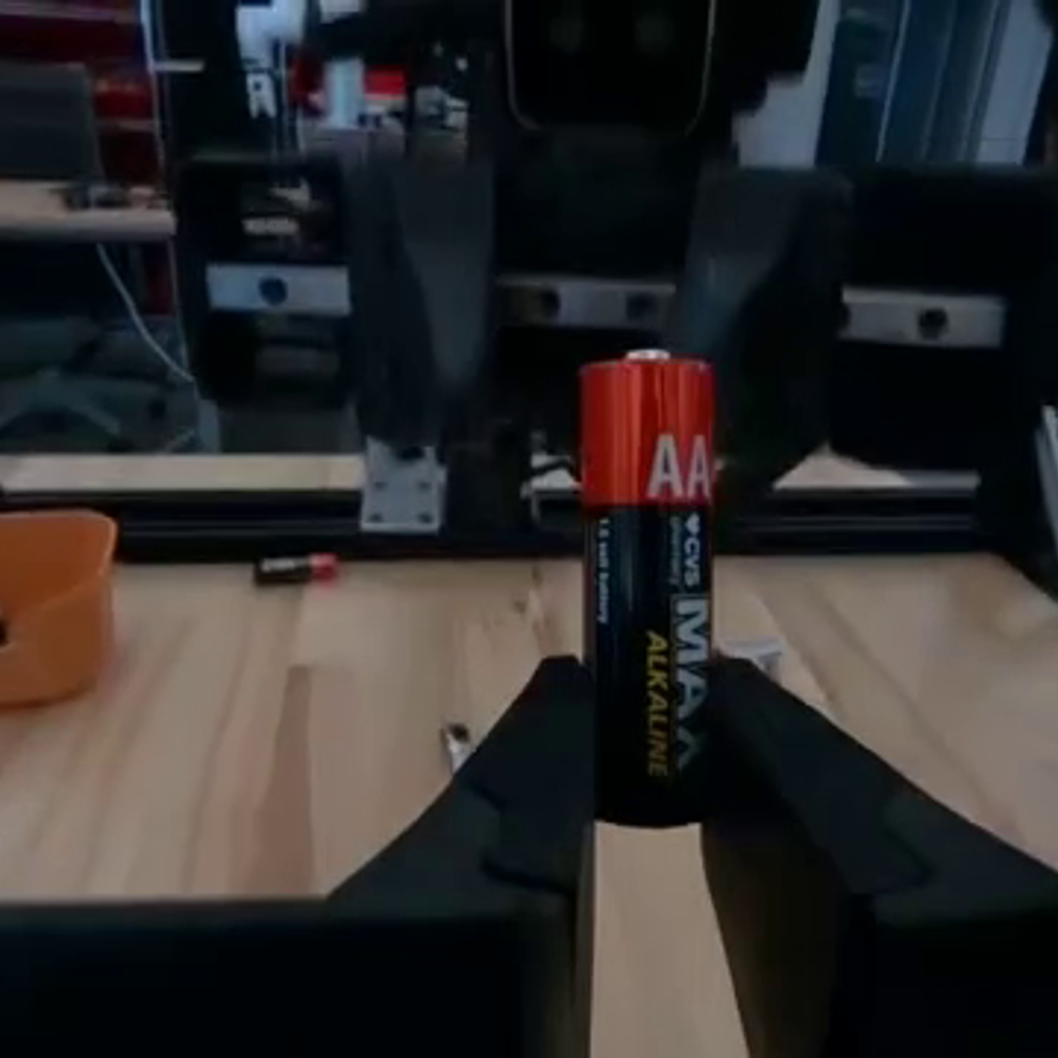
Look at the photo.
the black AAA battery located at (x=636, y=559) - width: 12 millimetres.
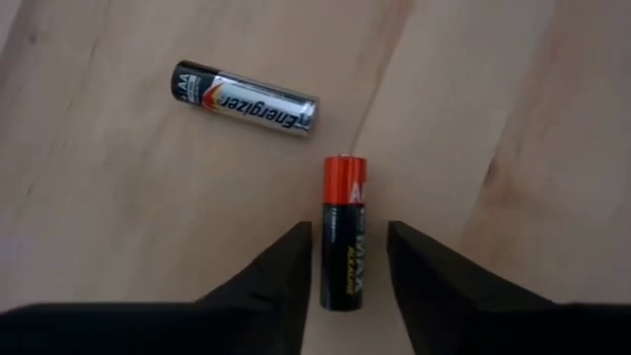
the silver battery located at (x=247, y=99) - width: 13 millimetres.
